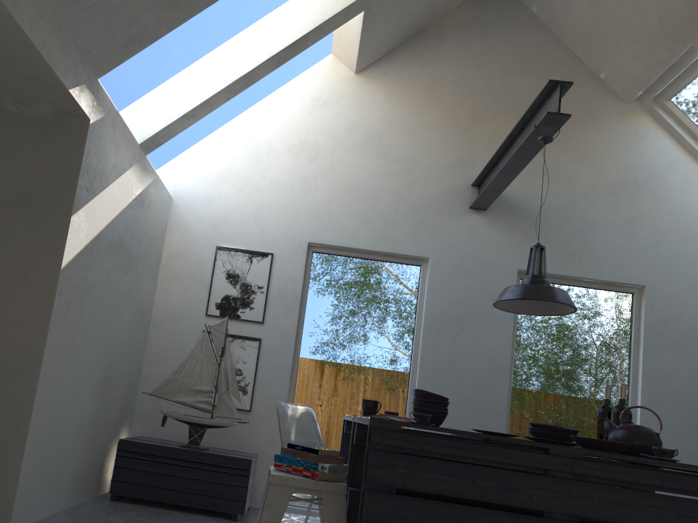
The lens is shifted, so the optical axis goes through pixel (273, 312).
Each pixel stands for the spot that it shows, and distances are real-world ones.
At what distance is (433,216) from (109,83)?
373 inches

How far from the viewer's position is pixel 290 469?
2.67 m

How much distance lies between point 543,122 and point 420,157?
1.59 metres

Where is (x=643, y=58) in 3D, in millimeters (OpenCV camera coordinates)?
(2796, -1911, 4491)

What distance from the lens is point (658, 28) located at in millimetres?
4227

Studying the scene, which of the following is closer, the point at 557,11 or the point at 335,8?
the point at 335,8

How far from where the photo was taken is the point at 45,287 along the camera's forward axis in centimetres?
303

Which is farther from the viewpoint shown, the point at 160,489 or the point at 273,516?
the point at 160,489

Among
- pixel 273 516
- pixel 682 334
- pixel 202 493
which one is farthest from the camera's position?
pixel 682 334

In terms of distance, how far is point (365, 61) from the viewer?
498cm

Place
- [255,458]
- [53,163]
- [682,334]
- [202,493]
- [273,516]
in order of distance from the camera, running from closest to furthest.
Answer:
[273,516]
[53,163]
[202,493]
[255,458]
[682,334]

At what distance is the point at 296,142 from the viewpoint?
499 centimetres

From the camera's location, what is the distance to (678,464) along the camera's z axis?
7.38 ft

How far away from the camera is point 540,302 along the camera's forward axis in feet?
11.3

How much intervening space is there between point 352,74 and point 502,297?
2.72m

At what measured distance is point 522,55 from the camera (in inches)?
198

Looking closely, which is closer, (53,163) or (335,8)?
(53,163)

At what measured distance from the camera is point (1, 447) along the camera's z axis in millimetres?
2906

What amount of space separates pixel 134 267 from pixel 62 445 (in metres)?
1.39

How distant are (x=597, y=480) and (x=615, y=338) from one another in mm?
2852

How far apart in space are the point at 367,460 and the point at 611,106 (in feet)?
13.9

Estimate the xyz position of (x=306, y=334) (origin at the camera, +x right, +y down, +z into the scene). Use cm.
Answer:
(25, 18, 482)

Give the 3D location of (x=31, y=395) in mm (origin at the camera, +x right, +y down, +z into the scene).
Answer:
(-1205, 413, 2939)
